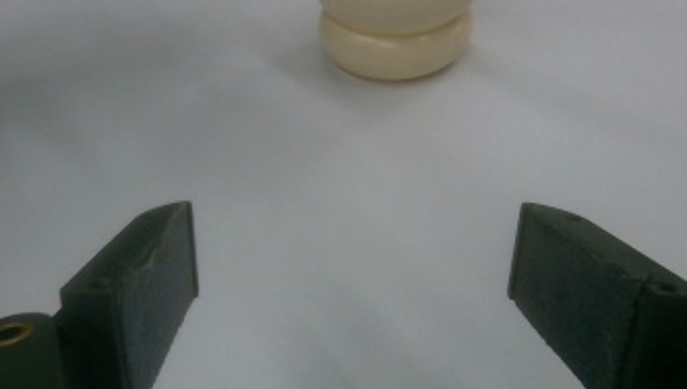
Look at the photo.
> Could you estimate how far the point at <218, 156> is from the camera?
Looking through the camera, the point at <218, 156> is about 25.7 centimeters away.
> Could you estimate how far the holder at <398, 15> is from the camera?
Looking through the camera, the holder at <398, 15> is about 25.8 centimeters away.
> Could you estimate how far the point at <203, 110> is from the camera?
Looking through the camera, the point at <203, 110> is about 28.5 centimeters away.
